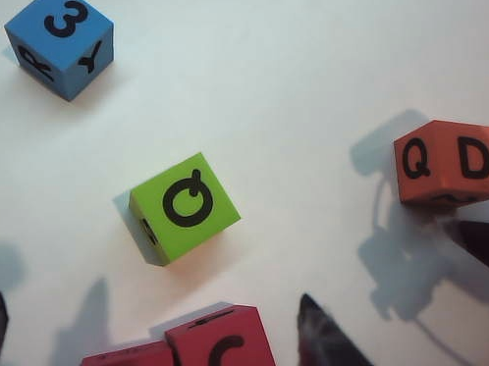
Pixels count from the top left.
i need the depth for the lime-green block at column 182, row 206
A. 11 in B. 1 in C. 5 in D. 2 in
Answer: A.
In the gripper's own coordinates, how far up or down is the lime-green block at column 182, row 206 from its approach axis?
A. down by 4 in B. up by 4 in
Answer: A.
